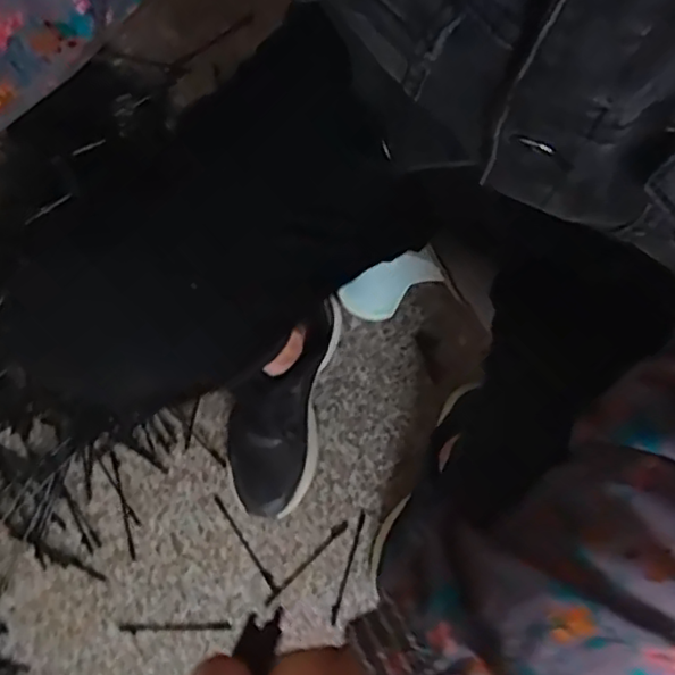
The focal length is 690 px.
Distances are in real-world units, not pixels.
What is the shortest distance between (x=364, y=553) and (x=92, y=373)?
0.357 m

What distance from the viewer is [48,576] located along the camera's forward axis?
72.2 centimetres

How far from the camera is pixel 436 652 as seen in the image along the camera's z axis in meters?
0.248

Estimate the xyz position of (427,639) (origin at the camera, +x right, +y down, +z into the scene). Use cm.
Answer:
(3.3, 11.0, 25.1)

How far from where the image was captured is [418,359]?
77.0cm

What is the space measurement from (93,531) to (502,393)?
48.4 centimetres

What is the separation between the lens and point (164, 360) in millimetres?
774

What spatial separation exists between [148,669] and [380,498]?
294mm

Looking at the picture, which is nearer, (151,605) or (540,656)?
(540,656)

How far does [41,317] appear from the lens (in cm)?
75.6

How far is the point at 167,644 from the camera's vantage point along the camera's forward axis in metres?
0.712

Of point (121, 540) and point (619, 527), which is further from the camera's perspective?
point (121, 540)

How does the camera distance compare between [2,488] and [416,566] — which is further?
[2,488]

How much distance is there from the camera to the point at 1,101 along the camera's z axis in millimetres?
343

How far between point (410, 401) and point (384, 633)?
0.503 metres

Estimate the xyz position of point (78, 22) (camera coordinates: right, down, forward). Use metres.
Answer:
(-0.131, -0.159, 0.348)

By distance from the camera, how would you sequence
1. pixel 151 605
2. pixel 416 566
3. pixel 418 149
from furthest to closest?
pixel 151 605
pixel 418 149
pixel 416 566

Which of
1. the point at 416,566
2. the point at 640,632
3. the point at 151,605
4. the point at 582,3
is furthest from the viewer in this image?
the point at 151,605

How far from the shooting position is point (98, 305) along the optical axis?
77.3 centimetres

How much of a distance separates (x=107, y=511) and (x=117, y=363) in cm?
16.1

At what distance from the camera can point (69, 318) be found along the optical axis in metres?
0.763

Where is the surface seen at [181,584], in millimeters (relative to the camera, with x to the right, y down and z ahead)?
(-164, 260, 724)

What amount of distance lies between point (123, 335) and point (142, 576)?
0.857ft
